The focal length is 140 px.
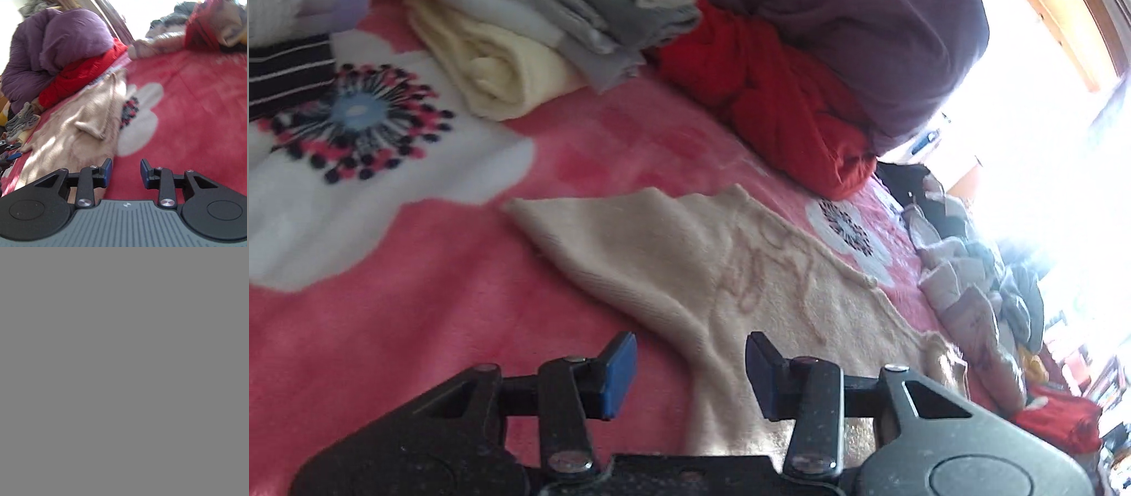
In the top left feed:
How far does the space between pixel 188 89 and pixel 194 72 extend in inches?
2.47

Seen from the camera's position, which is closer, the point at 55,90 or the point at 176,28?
the point at 176,28

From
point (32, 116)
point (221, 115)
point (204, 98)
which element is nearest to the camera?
point (221, 115)

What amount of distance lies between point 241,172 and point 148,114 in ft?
0.608

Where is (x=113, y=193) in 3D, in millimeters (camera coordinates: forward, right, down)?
(175, -13, 94)

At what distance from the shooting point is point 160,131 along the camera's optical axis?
0.211 m

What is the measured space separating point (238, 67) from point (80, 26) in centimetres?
70.4

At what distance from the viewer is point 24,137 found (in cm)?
54.7

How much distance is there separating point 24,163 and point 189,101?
0.524 m

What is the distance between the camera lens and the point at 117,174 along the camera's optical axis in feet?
0.640

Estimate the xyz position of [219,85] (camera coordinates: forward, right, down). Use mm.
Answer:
(205, 171, -69)

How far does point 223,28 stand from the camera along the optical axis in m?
0.223

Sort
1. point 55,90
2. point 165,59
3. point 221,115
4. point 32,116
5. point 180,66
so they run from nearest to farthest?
point 221,115 < point 180,66 < point 165,59 < point 32,116 < point 55,90

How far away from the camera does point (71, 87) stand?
65.5 centimetres

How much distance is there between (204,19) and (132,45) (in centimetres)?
35.7

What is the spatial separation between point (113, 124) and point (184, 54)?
0.302 metres

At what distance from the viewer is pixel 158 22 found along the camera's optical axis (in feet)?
1.795

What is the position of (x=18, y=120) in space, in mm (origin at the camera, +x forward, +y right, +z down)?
(561, -524, -21)

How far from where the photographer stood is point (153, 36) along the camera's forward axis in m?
0.582

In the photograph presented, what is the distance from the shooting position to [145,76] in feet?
1.227

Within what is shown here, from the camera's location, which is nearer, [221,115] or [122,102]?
[221,115]

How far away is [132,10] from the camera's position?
6.578 ft

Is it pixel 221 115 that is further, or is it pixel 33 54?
pixel 33 54
